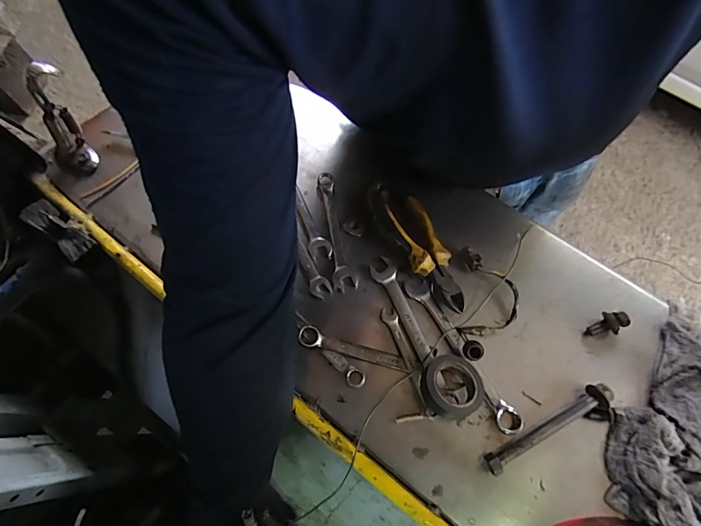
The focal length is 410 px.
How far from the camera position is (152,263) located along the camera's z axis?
449mm

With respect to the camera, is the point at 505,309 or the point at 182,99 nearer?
the point at 182,99

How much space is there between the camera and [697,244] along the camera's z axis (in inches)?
55.44

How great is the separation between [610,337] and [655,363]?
0.166 ft

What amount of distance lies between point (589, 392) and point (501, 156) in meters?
0.243

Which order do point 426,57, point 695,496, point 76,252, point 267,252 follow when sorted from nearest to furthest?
point 426,57, point 267,252, point 695,496, point 76,252

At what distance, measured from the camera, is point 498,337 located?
0.425 metres

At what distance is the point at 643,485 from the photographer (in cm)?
36.0

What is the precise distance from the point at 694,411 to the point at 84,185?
688 mm

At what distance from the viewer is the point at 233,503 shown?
1.241 feet

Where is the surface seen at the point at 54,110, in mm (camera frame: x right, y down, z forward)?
(-320, -165, 442)

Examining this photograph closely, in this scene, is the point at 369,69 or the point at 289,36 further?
the point at 369,69

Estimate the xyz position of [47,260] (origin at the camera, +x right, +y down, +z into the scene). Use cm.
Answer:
(-33.4, -0.3, 45.0)

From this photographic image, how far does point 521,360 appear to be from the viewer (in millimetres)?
418

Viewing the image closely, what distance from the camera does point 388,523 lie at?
1.371 ft

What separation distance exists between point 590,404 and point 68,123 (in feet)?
2.066

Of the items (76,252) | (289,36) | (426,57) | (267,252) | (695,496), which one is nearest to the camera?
(289,36)

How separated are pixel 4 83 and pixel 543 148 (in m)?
1.810

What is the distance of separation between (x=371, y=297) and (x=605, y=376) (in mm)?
247

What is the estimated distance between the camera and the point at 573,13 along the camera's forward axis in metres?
0.230

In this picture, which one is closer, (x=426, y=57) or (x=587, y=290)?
(x=426, y=57)

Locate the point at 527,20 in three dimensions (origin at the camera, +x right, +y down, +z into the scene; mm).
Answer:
(99, -135, 228)

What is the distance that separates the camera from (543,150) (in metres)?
0.347
